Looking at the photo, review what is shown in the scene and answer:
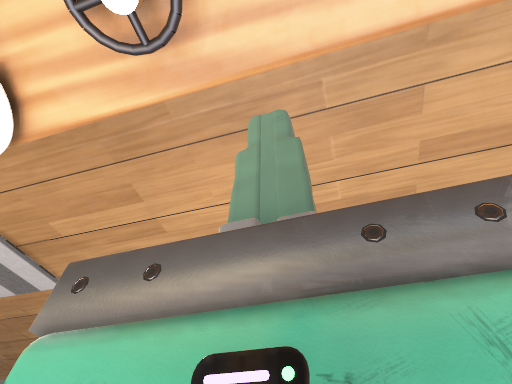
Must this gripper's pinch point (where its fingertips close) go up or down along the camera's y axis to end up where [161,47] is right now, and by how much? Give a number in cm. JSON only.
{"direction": "up", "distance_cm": 12.6}

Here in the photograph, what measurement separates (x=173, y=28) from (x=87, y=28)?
3.54 inches

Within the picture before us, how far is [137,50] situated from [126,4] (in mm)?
43

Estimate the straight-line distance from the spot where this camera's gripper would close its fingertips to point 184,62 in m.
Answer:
0.265

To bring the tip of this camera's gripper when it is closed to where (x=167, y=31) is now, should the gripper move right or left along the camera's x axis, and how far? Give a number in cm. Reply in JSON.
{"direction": "left", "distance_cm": 10.1}

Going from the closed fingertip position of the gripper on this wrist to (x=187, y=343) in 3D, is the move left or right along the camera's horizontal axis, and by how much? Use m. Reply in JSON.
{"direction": "left", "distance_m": 0.021}

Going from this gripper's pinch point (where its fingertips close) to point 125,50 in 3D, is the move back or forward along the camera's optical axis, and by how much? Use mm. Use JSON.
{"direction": "forward", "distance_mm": 167}

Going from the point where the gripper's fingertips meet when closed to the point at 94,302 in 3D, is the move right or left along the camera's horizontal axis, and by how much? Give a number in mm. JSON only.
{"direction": "left", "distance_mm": 46}

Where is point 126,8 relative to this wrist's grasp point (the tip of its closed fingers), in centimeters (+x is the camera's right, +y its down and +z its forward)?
(-13.7, -15.0, 14.0)

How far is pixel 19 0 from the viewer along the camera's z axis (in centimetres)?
32.1

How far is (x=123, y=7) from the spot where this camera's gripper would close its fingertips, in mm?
248

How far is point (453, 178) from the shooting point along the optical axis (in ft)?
4.616

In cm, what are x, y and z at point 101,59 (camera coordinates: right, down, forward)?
(-19.1, -16.4, 36.0)

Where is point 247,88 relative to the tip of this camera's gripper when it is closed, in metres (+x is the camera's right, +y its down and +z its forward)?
(-0.042, -0.373, 0.990)

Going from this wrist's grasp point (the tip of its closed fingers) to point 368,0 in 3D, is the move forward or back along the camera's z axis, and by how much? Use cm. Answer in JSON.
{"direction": "forward", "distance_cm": 16.5}

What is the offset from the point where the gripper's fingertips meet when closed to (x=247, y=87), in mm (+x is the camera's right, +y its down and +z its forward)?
(-42, -376, 988)

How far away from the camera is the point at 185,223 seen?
1.659m

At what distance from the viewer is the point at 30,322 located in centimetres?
253.7

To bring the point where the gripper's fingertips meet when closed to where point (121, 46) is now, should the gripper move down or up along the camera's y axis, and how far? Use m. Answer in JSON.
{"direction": "up", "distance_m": 0.126}
